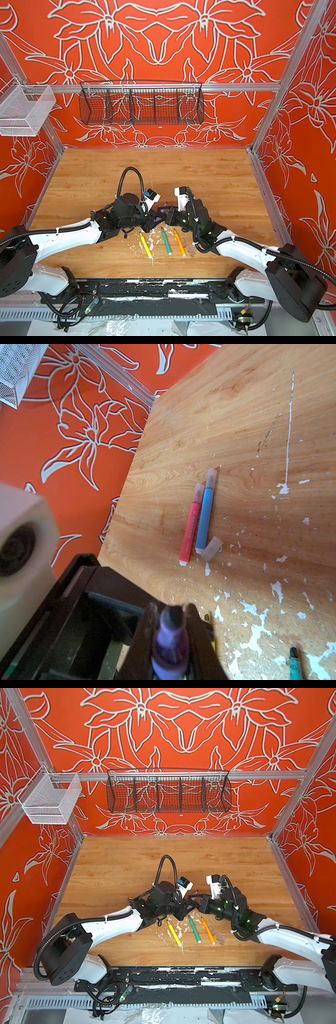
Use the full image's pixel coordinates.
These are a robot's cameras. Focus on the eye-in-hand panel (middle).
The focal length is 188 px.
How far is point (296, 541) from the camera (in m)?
0.196
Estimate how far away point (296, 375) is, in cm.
26.3
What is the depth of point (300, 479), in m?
0.213
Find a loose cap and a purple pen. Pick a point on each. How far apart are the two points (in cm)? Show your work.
Loose cap: at (212, 549), depth ≈ 27.1 cm
Purple pen: at (170, 638), depth ≈ 6.8 cm
Difference across the image ≈ 6.1 cm
Depth difference = 27.1 − 6.8 = 20.3 cm
Straight-line distance = √(difference across the image² + depth difference²) = √(6.1² + 20.3²) = 21.2 cm
